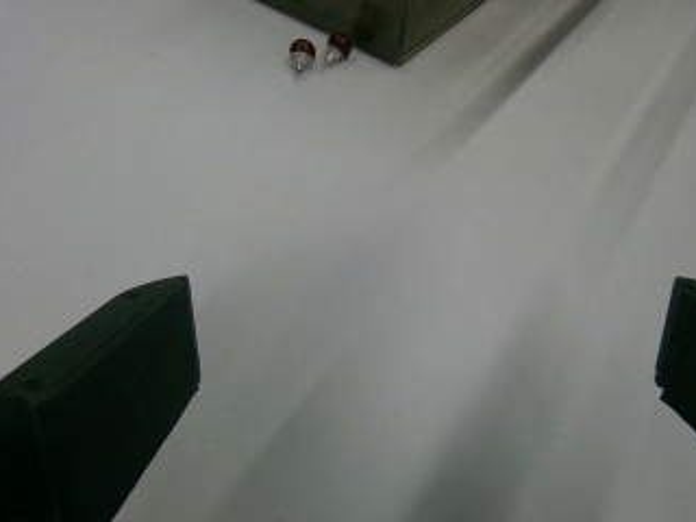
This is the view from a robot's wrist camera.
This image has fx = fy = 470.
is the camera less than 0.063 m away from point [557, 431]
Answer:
Nope
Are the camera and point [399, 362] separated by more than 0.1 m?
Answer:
Yep
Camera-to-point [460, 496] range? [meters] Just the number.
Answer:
0.116
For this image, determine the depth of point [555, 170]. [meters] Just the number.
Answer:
0.182
